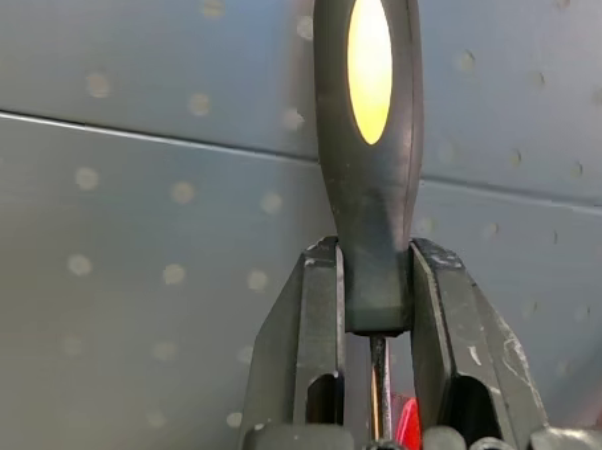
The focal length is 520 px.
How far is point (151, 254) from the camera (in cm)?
14.6
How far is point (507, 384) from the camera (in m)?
0.077
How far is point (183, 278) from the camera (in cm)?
15.1
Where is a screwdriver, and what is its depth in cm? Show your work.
Location: (369, 123)
Edges: (327, 189), (418, 185)
Size in pixels = sqrt((418 - 327)^2 + (189 - 185)^2) = 91 px
Physical size ≈ 2.0 cm
Distance = focal length * physical size / size in pixels = 520 * 2.0 / 91 = 11.4 cm
